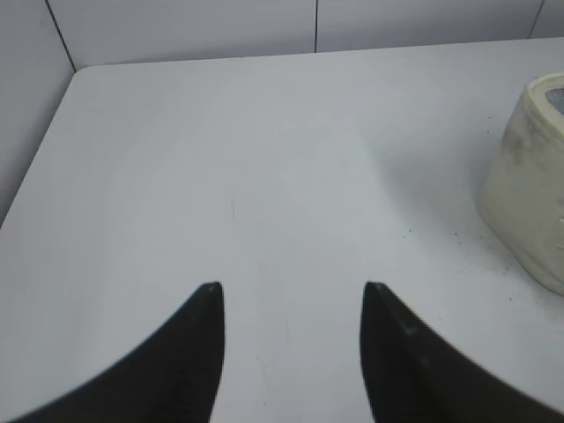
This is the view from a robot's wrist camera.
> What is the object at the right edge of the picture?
A beige, rounded container, partly cut off
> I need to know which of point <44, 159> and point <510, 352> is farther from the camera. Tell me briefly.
That's point <44, 159>.
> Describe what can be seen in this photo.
Two dark, blurry gripper fingers reach in from the bottom over a plain white surface, with a beige rounded container partly in view at the right.
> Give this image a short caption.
Gripper over a nearly empty white surface
